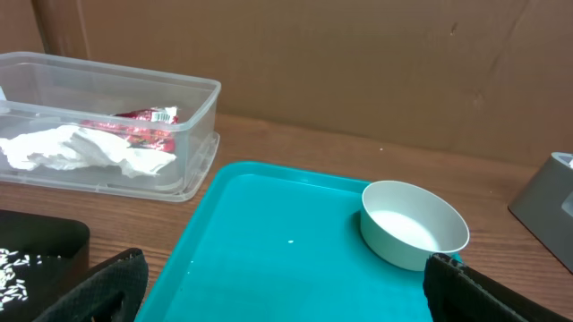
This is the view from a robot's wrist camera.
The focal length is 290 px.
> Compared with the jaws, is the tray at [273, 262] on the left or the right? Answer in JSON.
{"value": "left"}
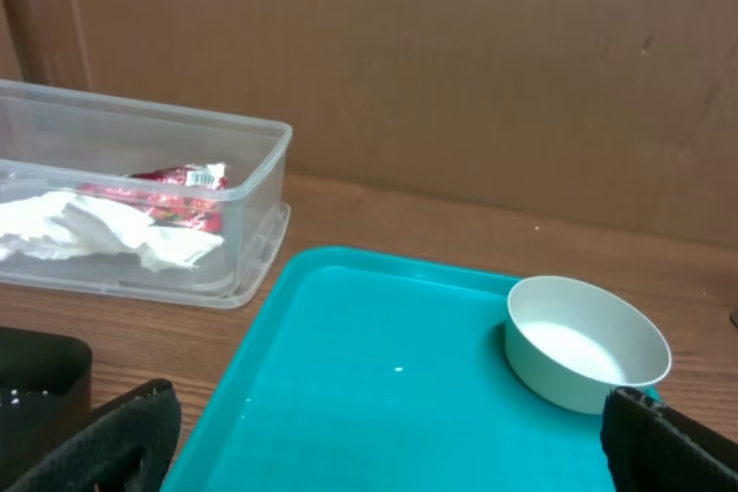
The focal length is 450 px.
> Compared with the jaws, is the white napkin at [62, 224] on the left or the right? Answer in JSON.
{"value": "left"}
